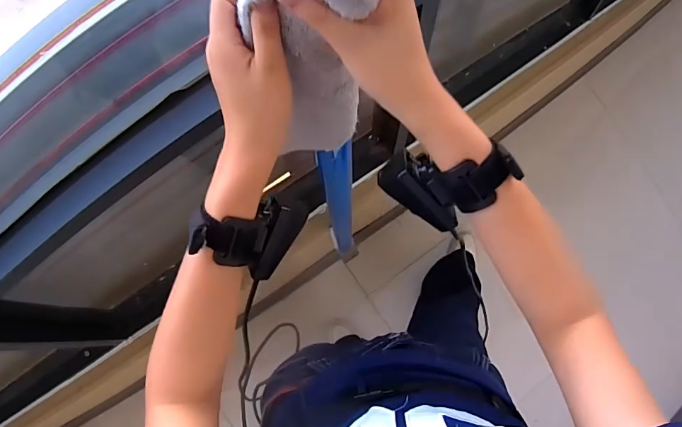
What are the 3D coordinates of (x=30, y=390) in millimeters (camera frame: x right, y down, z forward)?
(-858, 508, 919)

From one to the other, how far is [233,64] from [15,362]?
1.12 meters

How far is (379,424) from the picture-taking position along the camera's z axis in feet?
1.02

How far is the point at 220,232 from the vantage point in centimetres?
29.1

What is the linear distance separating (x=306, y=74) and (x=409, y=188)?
112 mm

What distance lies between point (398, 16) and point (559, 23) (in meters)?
1.19

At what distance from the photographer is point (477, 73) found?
1082 millimetres

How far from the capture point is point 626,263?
1549 mm

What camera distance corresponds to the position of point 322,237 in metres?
1.16

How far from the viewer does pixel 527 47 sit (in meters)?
1.11

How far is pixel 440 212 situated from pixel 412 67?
12.8 cm

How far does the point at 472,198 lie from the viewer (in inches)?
11.13

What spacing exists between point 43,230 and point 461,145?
460 mm

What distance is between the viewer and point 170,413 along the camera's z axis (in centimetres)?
28.2

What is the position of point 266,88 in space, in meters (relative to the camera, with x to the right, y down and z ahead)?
(-0.047, -0.081, 0.270)

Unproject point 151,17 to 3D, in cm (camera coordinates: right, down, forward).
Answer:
(-22.0, -23.3, 44.4)

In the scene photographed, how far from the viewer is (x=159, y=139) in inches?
17.62
